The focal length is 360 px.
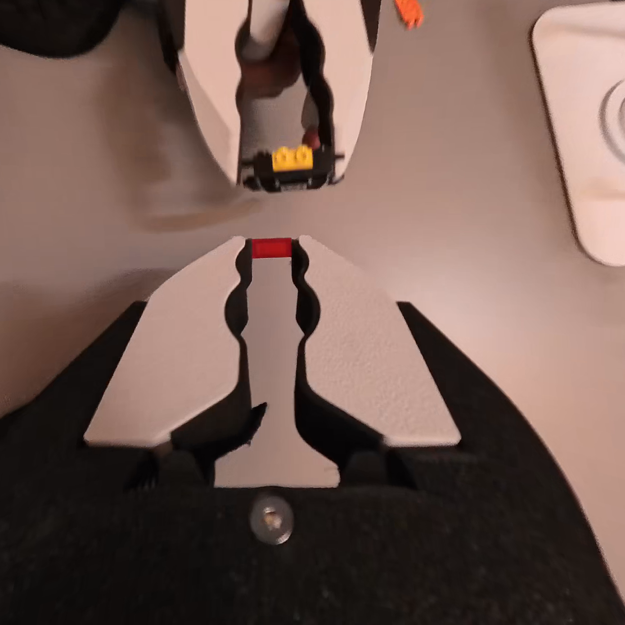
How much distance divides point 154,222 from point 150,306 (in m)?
0.198

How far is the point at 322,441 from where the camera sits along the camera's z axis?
3.05 inches

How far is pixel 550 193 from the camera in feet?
1.020

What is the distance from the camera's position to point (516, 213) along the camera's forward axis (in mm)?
306

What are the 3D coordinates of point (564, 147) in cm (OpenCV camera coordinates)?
(20.3, -14.0, 30.8)

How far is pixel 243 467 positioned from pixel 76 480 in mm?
228

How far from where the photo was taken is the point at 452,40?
29.6 centimetres

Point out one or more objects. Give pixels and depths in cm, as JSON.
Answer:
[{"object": "chassis", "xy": [287, 176], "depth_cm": 14.1}]

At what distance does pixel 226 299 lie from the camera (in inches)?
3.70

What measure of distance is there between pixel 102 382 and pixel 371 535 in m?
0.055

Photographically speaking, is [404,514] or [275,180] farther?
[275,180]

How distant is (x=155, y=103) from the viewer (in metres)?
0.255

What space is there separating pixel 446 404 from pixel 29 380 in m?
0.284

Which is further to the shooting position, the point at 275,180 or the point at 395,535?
the point at 275,180

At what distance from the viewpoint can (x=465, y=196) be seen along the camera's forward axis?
298 millimetres

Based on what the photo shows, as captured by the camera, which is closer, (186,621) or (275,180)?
(186,621)

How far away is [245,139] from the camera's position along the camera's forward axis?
26.7 cm

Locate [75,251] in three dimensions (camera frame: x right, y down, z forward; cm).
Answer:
(-17.8, -4.7, 24.7)
